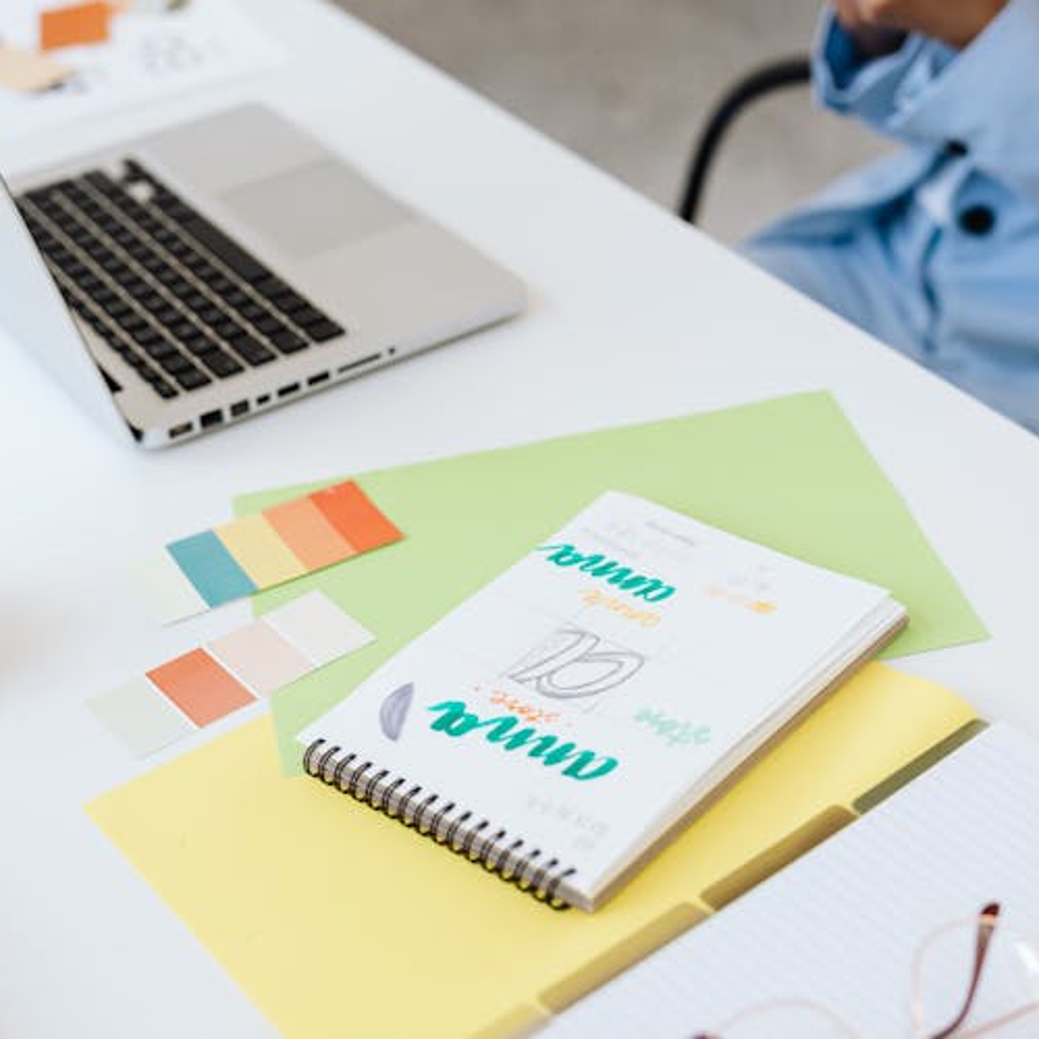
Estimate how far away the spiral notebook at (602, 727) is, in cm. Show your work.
Edges: (304, 769), (904, 610)
True size: about 27.9 cm
Size in pixels = sqrt((904 - 304)^2 + (769 - 610)^2) = 621 px
Focal length: about 1620 px
Depth = focal length * true size / size in pixels = 1620 * 27.9 / 621 = 72.8 cm
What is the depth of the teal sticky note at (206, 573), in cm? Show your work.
Edges: (186, 537), (235, 600)
True size: about 4.1 cm
Size in pixels = sqrt((235 - 186)^2 + (600 - 537)^2) = 80 px
Depth = focal length * true size / size in pixels = 1620 * 4.1 / 80 = 83.0 cm
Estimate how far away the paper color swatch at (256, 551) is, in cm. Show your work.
Edges: (146, 593), (381, 507)
True size: about 13.1 cm
Size in pixels = sqrt((381 - 146)^2 + (593 - 507)^2) = 250 px
Depth = focal length * true size / size in pixels = 1620 * 13.1 / 250 = 84.9 cm
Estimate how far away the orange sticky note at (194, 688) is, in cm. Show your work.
Edges: (146, 675), (255, 700)
True size: about 5.3 cm
Size in pixels = sqrt((255 - 146)^2 + (700 - 675)^2) = 112 px
Depth = focal length * true size / size in pixels = 1620 * 5.3 / 112 = 76.7 cm
